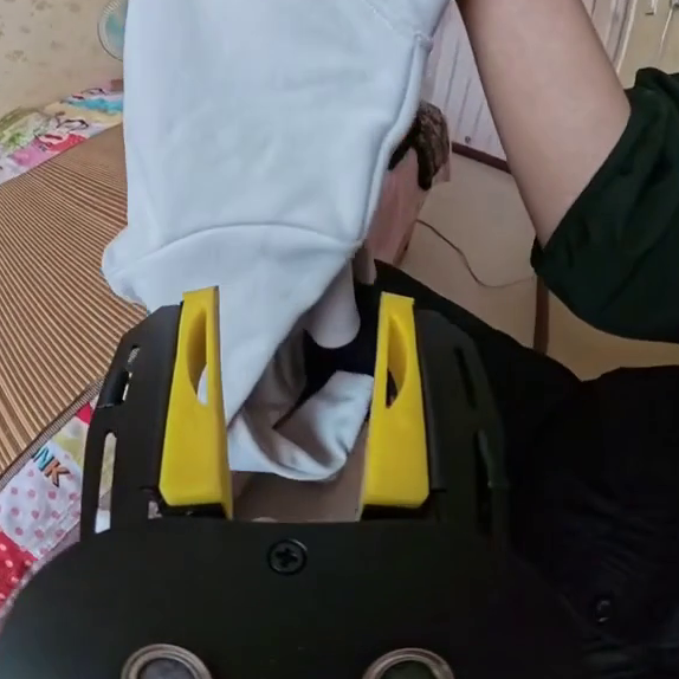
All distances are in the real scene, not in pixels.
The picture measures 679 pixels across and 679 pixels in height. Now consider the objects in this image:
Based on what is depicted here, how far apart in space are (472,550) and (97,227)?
657 millimetres

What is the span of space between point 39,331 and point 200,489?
46.8 cm

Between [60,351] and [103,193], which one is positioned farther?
[103,193]

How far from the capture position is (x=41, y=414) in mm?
280

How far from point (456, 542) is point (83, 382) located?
1.343 feet

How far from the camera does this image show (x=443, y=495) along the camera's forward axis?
6.8 cm

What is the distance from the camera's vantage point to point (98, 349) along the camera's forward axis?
0.34 meters

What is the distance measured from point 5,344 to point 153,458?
0.48m

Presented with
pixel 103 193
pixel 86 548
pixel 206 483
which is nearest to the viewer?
pixel 86 548

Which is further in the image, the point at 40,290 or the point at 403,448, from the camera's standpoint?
the point at 40,290

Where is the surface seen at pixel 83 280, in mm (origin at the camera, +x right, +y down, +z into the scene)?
(-379, -78, 397)

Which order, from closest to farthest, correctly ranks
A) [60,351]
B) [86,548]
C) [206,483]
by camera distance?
[86,548]
[206,483]
[60,351]

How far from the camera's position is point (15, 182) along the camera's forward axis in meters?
0.55

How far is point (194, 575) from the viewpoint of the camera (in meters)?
0.04

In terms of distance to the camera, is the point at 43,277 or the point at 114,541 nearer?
the point at 114,541

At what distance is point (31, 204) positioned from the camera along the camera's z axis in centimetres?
49.8

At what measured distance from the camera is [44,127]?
0.75 m

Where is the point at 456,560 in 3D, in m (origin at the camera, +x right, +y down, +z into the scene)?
(0.022, 0.040, 0.052)

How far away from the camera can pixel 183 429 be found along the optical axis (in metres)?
0.07

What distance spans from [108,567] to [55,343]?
43.9 centimetres

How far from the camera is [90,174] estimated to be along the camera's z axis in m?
0.58

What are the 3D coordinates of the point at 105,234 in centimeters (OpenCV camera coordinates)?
(-39.8, -17.1, 46.1)

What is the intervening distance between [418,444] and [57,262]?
60.2cm
